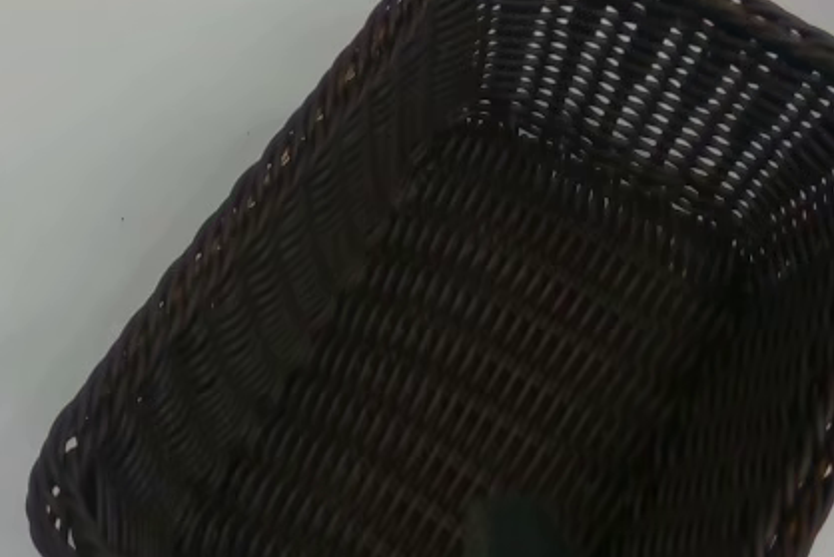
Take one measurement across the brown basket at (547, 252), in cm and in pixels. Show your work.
Actual span: about 22.0 cm
Edge pixels: (221, 208), (813, 535)
Span in the image = sqrt((813 - 221)^2 + (535 - 208)^2) = 676 px
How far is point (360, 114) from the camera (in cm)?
48.1
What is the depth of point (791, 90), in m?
0.48
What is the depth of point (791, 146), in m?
0.50
